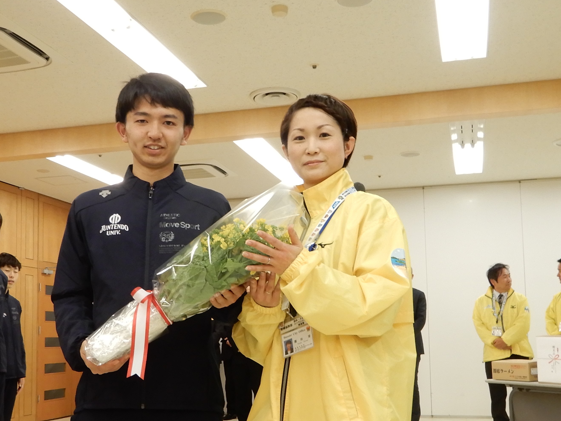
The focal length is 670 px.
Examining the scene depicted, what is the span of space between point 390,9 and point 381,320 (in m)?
3.75

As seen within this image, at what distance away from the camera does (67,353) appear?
156 cm

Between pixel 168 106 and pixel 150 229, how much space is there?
32cm

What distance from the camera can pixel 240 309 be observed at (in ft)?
5.39

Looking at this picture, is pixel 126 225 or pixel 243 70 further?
pixel 243 70

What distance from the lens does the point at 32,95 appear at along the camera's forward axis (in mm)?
6187

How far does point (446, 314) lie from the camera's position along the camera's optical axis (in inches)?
388

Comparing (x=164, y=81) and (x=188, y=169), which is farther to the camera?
(x=188, y=169)

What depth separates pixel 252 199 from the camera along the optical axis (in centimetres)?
162

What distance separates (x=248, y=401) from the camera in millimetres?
7937

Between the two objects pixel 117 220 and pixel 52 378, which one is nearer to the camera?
pixel 117 220

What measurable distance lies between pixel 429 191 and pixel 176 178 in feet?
29.1

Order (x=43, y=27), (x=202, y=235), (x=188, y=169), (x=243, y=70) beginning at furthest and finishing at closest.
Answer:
(x=188, y=169) > (x=243, y=70) > (x=43, y=27) > (x=202, y=235)

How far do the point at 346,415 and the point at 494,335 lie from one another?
631cm

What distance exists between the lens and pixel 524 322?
7141 millimetres

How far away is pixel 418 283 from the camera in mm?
10007

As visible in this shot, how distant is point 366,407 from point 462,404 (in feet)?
28.7

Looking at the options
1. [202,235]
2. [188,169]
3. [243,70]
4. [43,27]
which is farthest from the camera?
[188,169]

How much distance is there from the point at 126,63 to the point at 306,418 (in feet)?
15.0

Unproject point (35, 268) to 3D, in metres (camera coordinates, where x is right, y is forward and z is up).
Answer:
(-3.67, 9.84, -0.87)

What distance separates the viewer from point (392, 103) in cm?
663

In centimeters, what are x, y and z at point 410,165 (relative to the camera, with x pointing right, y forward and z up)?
(169, 898, 57)

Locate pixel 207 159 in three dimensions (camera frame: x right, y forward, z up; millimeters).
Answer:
(-909, 8333, 615)
